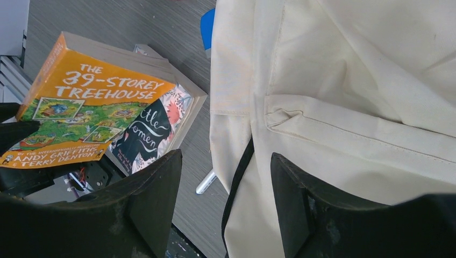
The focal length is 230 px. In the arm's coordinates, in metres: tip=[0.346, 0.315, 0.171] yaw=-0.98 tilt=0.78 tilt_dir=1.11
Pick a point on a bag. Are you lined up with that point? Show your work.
Bag: pixel (349, 107)
Where the gripper would land if it went straight down: (272, 125)
Error right in the image ≈ 0.072 m
Error up in the image ≈ 0.023 m
Image right, in the arm's axes = (cos(yaw), sin(yaw)) = (cos(-0.98), sin(-0.98)) = (0.557, -0.830)
Image up, in the arm's axes = (-sin(yaw), cos(yaw)) = (0.830, 0.557)
Move = error right · image right + error up · image up = 0.072 · (0.557, -0.830) + 0.023 · (0.830, 0.557) = (0.059, -0.047) m
New position = tip + move = (0.346, 0.315) + (0.059, -0.047) = (0.405, 0.268) m
Distance to move = √(0.059² + (-0.047)²) = 0.075 m
Lined up (within 0.02 m)? 0.075 ≥ 0.02, so no
